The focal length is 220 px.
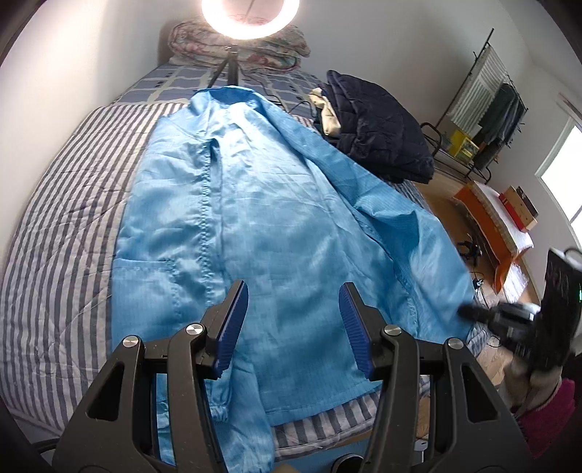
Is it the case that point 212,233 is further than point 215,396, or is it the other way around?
point 212,233

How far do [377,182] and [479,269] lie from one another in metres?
1.35

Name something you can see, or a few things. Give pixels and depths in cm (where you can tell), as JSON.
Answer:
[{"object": "folded floral quilt", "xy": [284, 47], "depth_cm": 81.2}, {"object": "ring light", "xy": [251, 14]}, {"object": "large light-blue coat", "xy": [254, 203], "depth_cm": 34.3}, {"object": "orange bench", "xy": [487, 222]}, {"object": "dark quilted jacket", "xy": [382, 131], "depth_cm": 45.6}, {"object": "clothes rack", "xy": [483, 102]}]

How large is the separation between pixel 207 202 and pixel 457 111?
2293 millimetres

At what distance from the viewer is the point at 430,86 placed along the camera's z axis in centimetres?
150.1

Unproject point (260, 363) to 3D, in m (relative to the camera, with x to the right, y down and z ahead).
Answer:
(-0.034, 0.142, 0.207)

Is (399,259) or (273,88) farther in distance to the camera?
(273,88)

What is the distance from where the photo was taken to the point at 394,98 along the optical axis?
1.920 feet

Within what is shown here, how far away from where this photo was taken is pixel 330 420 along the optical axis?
183mm

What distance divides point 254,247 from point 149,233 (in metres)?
0.14

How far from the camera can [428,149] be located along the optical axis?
50.8 centimetres

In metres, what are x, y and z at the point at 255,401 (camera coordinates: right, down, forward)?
(-0.037, 0.169, 0.171)

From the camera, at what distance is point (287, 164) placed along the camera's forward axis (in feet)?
1.44

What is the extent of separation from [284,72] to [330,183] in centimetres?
96.7

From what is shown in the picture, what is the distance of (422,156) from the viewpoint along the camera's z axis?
0.48 m

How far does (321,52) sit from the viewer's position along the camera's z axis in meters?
1.22

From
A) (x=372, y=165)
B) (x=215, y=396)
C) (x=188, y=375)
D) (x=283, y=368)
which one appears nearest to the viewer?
(x=188, y=375)

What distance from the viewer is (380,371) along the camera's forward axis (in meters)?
0.06
